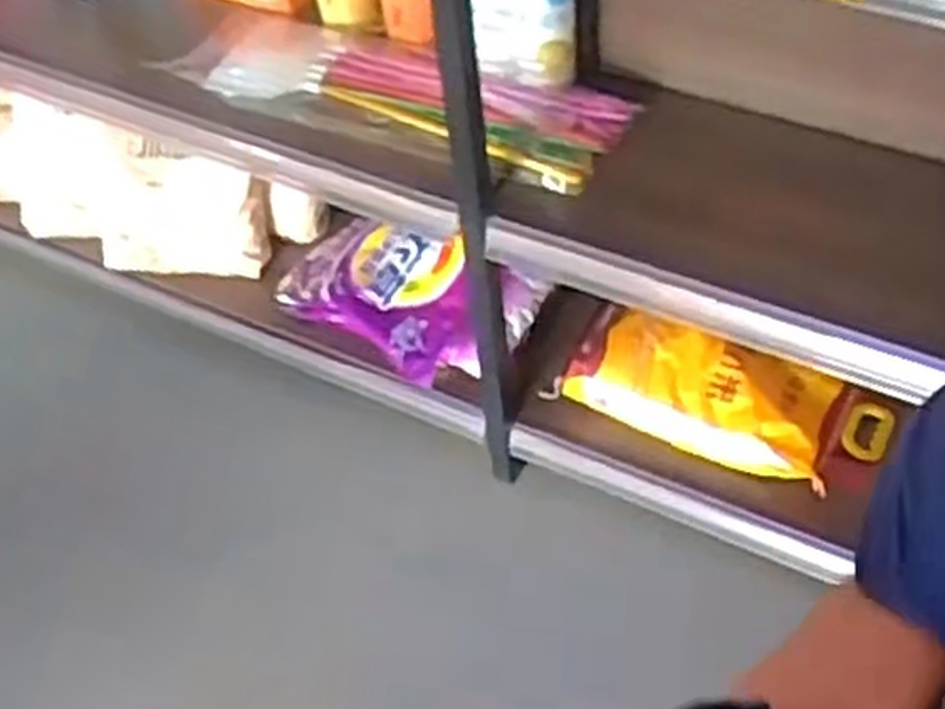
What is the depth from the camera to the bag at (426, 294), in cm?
165.3
